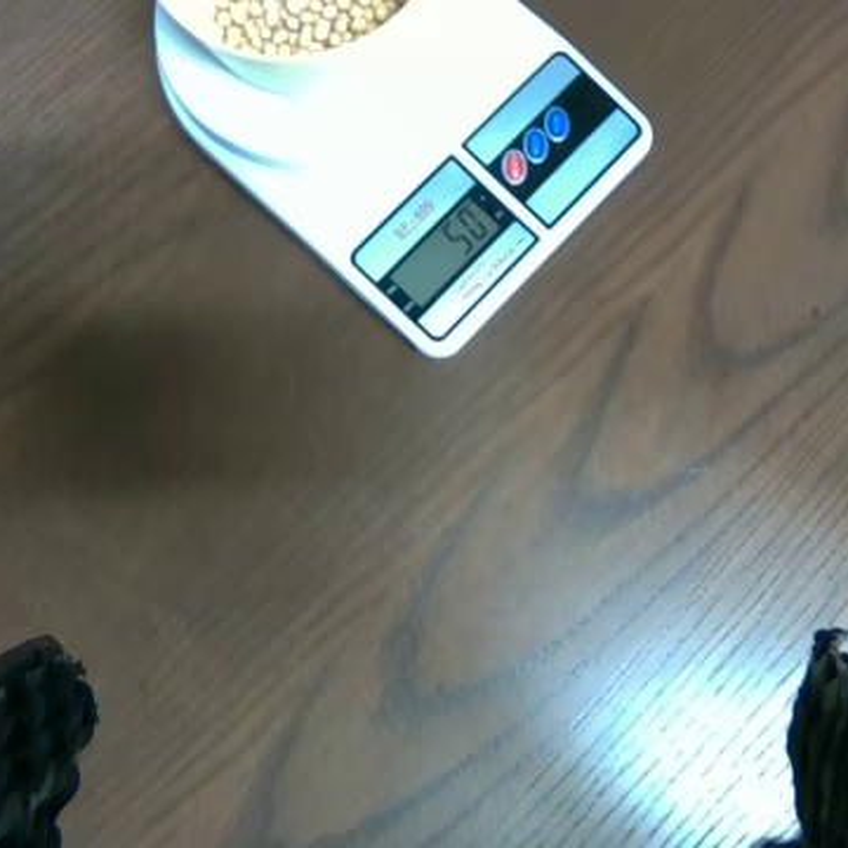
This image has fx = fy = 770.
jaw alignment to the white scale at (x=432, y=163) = Left 1 cm; up 3 cm
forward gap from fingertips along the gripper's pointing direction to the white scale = 29 cm
